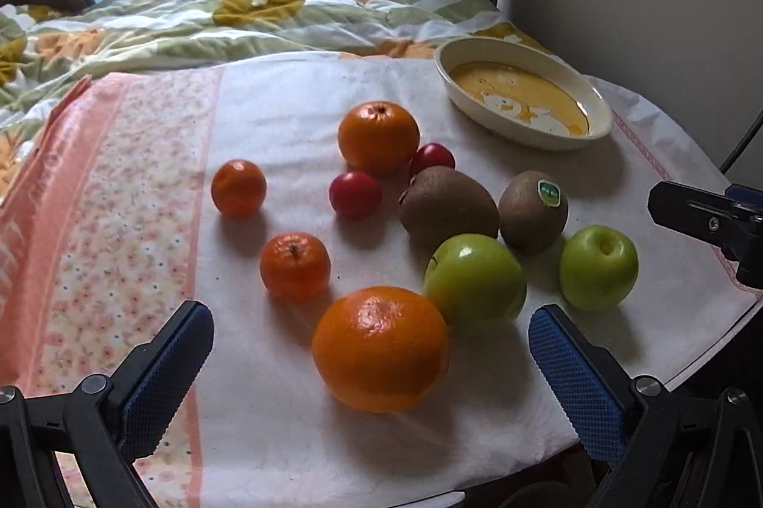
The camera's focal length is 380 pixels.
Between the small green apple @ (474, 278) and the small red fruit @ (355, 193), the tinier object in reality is the small red fruit.
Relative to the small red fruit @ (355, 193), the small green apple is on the right in the image.
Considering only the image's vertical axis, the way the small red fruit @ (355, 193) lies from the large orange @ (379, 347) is up.
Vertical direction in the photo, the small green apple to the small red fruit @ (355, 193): up.
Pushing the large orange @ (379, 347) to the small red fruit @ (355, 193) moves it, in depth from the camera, farther
